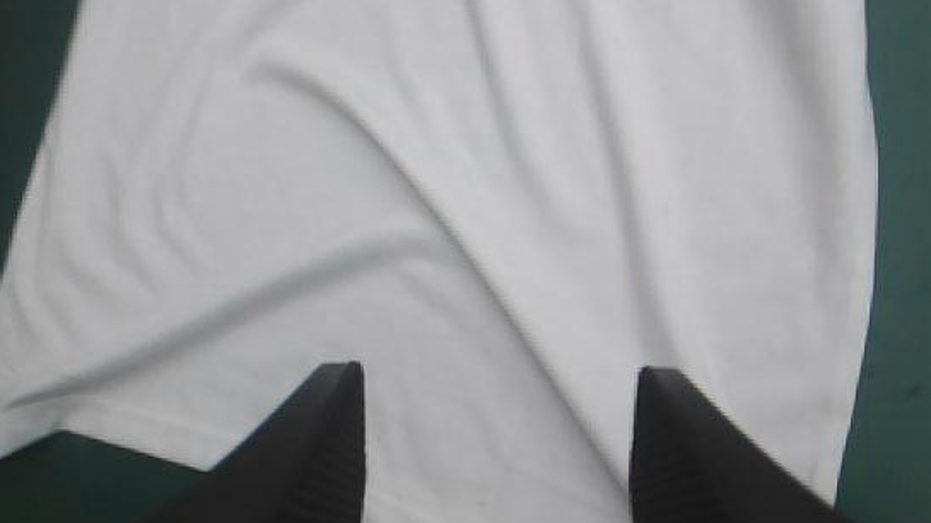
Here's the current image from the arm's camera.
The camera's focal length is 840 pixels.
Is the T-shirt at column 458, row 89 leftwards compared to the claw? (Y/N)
Y.

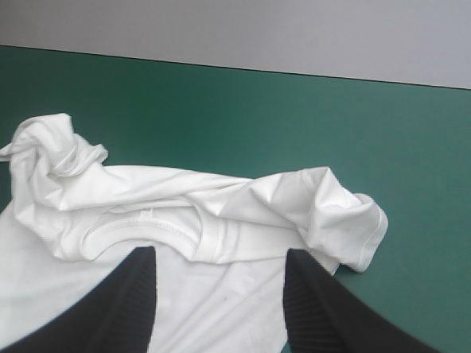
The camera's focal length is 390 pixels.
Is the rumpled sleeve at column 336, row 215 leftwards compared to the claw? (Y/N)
N.

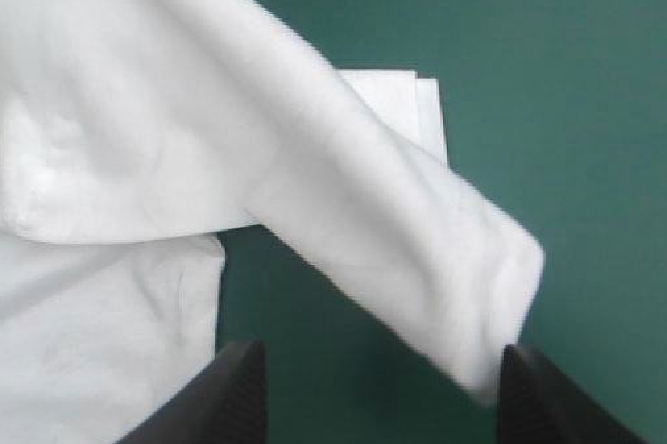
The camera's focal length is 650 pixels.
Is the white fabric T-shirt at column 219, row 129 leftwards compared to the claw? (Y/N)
Y.

